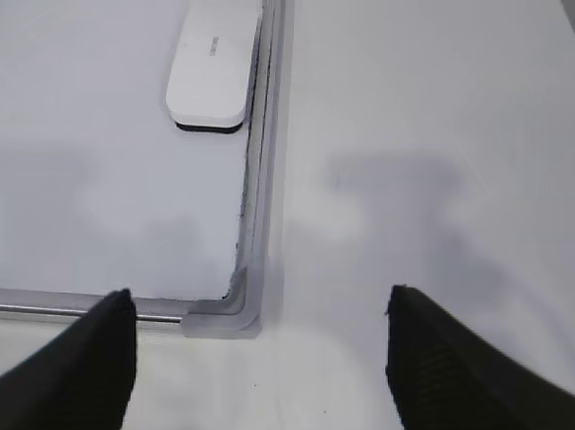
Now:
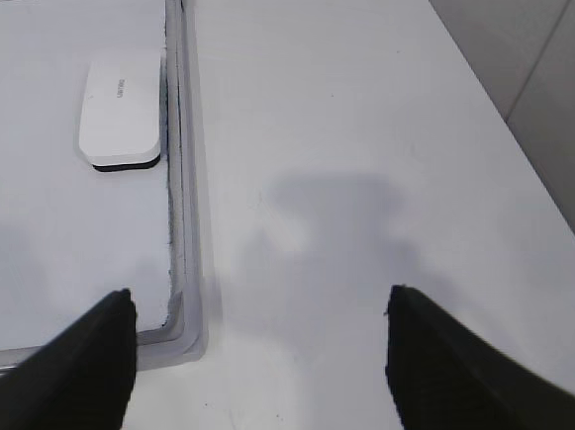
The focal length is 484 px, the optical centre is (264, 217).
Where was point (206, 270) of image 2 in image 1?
[273, 248]
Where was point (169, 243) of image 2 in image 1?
[240, 215]
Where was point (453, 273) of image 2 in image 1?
[538, 298]
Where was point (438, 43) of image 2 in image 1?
[562, 39]
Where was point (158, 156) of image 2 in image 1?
[241, 123]
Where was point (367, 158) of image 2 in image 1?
[461, 156]
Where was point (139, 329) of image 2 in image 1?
[199, 298]
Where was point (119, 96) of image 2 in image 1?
[211, 54]
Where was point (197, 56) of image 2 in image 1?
[294, 21]
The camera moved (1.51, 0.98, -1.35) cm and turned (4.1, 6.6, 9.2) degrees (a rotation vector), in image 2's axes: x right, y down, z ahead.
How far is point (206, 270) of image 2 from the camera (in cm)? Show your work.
In image 1: (273, 248)
Lens distortion: small
Corrected for the turn = (273, 248) rotated by (-4.1, -6.6, -9.2) degrees = (225, 286)
Disparity in x = 225 - 206 = 19 px
Pixels from centre = 225 - 264 = -39 px
Depth = (focal length * move right - pixels from centre * move ahead) / disparity = (484 * 1.51 - (-39) * (-1.35)) / 19 = (730.84 - 52.65) / 19 = 678.19 / 19 = 35.7 cm
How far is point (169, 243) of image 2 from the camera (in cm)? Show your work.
In image 1: (240, 215)
Lens distortion: small
Corrected for the turn = (240, 215) rotated by (-4.1, -6.6, -9.2) degrees = (186, 258)
Disparity in x = 186 - 169 = 17 px
Pixels from centre = 186 - 264 = -78 px
Depth = (focal length * move right - pixels from centre * move ahead) / disparity = (484 * 1.51 - (-78) * (-1.35)) / 17 = (730.84 - 105.3) / 17 = 625.54 / 17 = 36.8 cm
